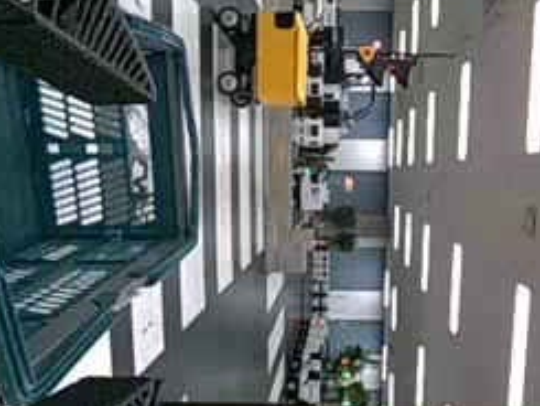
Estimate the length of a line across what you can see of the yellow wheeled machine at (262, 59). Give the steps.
Physical size ~ 72.0 cm
Edge pixels: (262, 14), (262, 104)
Size in the image = 104 - 14 = 90 px
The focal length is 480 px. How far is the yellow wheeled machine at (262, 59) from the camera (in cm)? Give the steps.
Distance = focal length * physical size / size in the image = 480 * 72.0 / 90 = 384.0 cm
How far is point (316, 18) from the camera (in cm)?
813.0
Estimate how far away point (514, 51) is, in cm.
455.8
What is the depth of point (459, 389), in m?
6.27
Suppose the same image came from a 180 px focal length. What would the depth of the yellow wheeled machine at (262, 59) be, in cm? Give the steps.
Distance = focal length * physical size / size in the image = 180 * 72.0 / 90 = 144.0 cm
